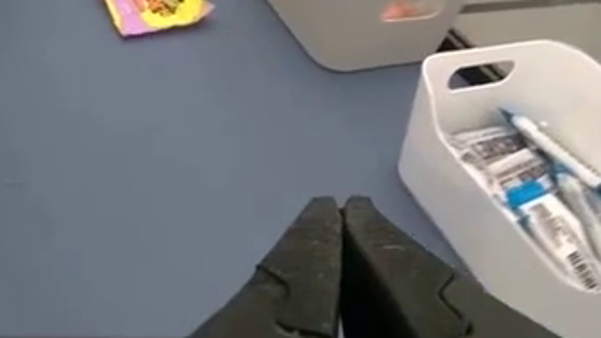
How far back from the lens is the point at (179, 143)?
37.1cm, roughly.
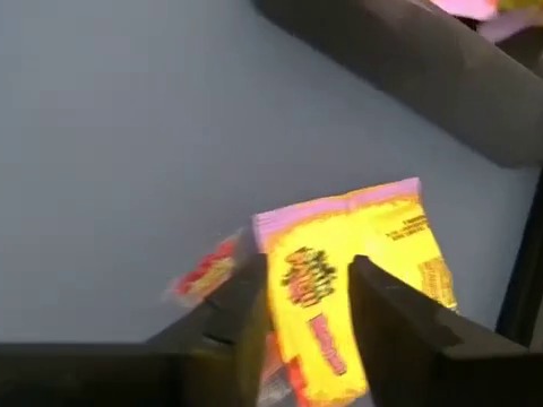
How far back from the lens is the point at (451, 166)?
17.4cm, roughly.
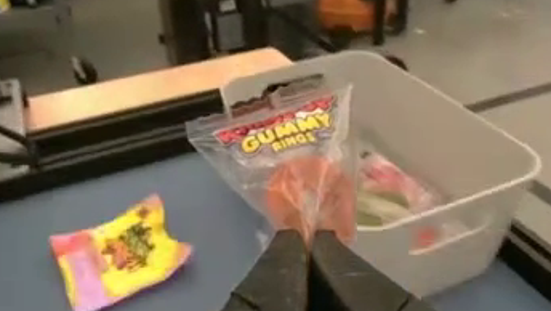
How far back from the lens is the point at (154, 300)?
31.9cm, roughly.
